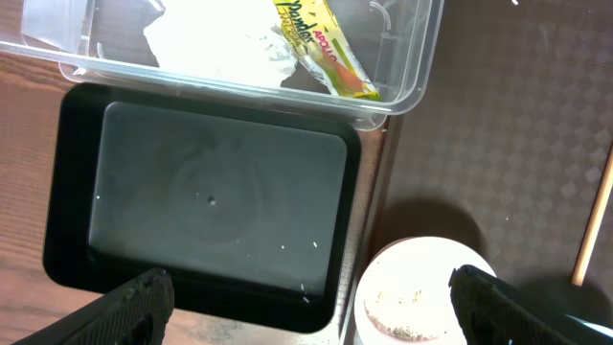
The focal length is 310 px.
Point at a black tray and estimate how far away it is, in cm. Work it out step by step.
Position in the image: (203, 187)
Endpoints: (53, 181), (346, 230)
Apparent size = √((346 - 53)² + (230 - 181)²) = 297 px
Real size ≈ 27.4 cm
Depth = focal length · real size / apparent size = 310 · 27.4 / 297 = 28.6 cm
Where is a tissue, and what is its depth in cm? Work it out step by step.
Position in the image: (215, 41)
Endpoints: (148, 43), (285, 43)
Apparent size = 285 - 148 = 137 px
Real size ≈ 12.1 cm
Depth = focal length · real size / apparent size = 310 · 12.1 / 137 = 27.4 cm
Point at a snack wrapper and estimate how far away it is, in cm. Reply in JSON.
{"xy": [313, 34], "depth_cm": 27.7}
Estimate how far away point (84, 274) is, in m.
0.307
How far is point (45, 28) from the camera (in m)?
0.264
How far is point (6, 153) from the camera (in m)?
0.327
